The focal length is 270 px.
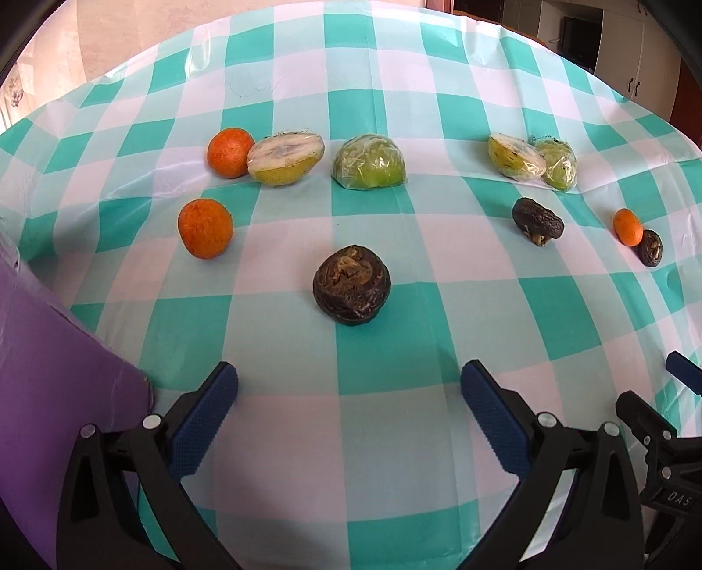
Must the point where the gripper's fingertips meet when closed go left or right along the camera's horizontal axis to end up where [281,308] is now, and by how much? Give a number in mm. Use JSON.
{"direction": "left", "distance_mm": 35}

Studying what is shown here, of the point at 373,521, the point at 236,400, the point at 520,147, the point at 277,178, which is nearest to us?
the point at 373,521

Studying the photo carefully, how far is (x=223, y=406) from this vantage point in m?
0.092

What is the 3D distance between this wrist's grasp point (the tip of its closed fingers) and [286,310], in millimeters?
41

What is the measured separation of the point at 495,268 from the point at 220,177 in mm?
235

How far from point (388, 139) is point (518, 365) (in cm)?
18.0

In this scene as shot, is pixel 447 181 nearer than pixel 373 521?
No

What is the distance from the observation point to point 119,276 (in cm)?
15.2

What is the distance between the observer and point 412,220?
17.5 centimetres

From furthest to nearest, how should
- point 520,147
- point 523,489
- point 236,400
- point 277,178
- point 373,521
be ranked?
point 520,147, point 277,178, point 236,400, point 373,521, point 523,489

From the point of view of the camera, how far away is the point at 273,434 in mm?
101

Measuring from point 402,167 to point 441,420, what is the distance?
0.567 ft

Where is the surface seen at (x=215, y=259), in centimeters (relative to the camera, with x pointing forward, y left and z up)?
(15.7, 8.6, 1.9)

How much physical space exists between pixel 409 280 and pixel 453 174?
0.427 ft

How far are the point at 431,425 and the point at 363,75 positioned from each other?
299mm

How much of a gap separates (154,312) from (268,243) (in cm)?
8.6

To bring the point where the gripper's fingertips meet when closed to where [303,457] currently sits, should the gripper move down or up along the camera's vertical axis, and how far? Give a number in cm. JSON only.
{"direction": "down", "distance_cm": 3.5}

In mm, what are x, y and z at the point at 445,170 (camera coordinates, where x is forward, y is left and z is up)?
(215, -86, 106)

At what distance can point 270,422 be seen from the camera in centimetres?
10.4

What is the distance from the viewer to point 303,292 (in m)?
0.142

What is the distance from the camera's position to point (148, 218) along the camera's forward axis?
0.188 m

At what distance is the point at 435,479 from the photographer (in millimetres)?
88

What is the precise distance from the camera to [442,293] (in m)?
0.141

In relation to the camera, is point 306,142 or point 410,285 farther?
point 306,142

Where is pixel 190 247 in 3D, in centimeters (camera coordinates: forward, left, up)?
(13.6, 9.3, 2.4)

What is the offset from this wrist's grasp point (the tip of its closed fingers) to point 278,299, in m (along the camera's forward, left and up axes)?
(0.010, 0.038, 0.029)

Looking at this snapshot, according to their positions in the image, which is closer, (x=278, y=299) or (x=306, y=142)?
(x=278, y=299)
